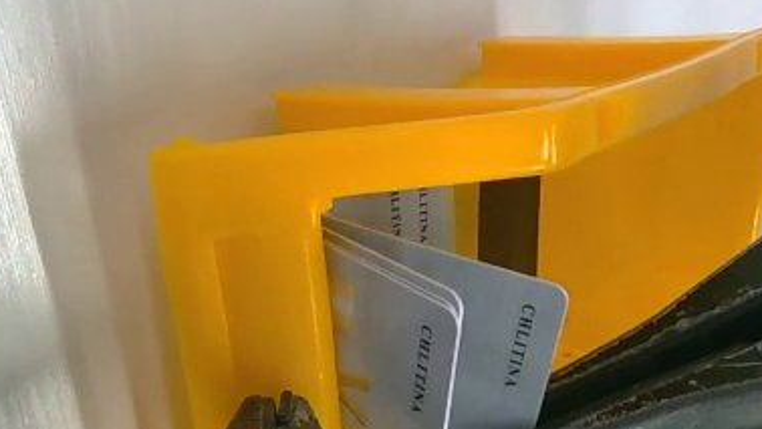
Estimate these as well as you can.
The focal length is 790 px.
The rack at (222, 274) lies ahead of the gripper tips, along the gripper axis, by 14 millimetres.
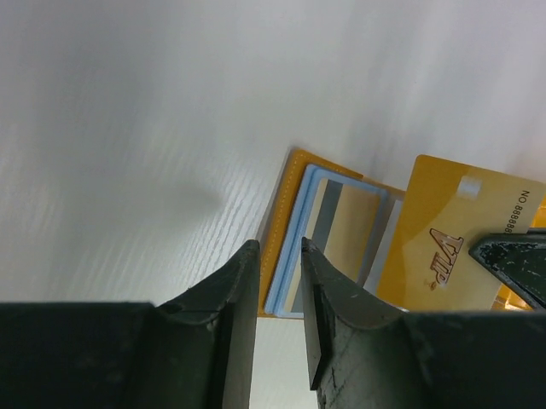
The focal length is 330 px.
The gold card at (439, 246) lies ahead of the gripper tips, along the gripper axis, by 11 millimetres.
